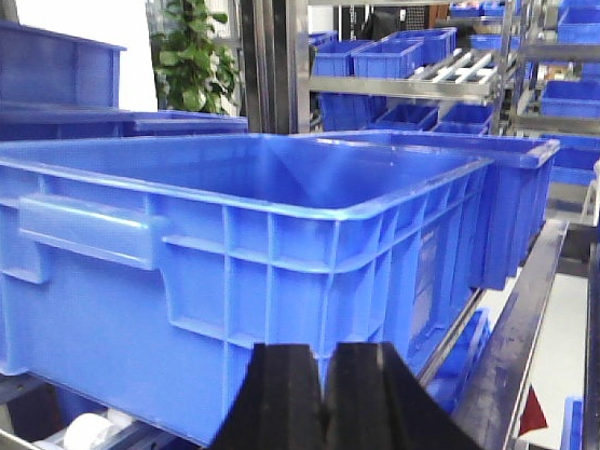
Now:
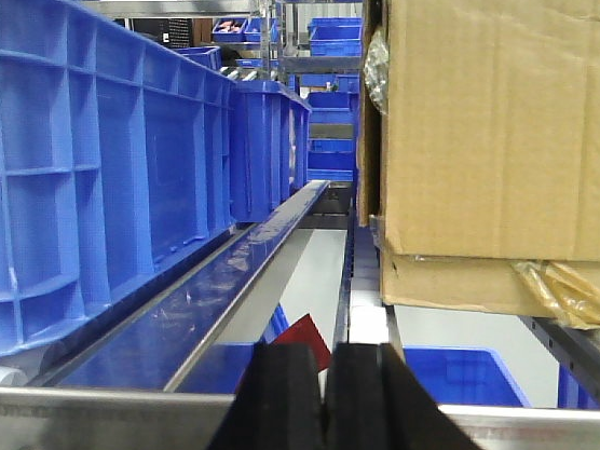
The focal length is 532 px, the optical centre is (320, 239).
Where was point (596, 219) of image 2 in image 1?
out of view
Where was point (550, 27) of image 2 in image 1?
out of view
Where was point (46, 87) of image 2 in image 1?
[358, 275]
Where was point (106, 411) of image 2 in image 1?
out of view
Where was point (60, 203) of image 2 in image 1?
hidden
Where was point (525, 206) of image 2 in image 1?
out of view
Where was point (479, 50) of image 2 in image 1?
out of view
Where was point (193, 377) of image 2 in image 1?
out of view
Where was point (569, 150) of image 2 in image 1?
out of view
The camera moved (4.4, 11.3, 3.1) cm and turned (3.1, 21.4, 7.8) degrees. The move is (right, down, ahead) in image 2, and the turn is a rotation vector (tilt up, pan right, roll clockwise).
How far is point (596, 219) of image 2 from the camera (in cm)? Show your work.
Match in image 1: out of view, so can't triangulate
Depth by eye: about 30.5 cm
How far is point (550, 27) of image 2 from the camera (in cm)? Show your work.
Match in image 1: out of view, so can't triangulate
Depth by eye: about 29.2 cm
